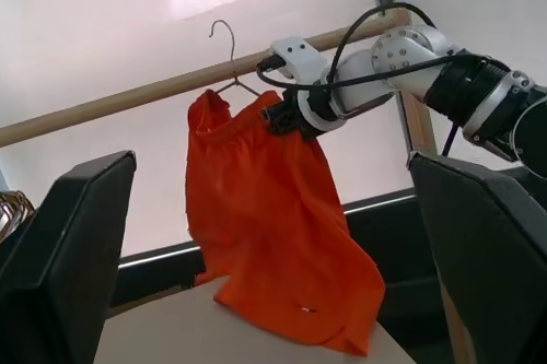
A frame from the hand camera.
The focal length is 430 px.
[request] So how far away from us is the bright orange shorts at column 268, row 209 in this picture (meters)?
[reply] ~0.576 meters
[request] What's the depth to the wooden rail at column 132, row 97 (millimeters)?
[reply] ~634 millimeters
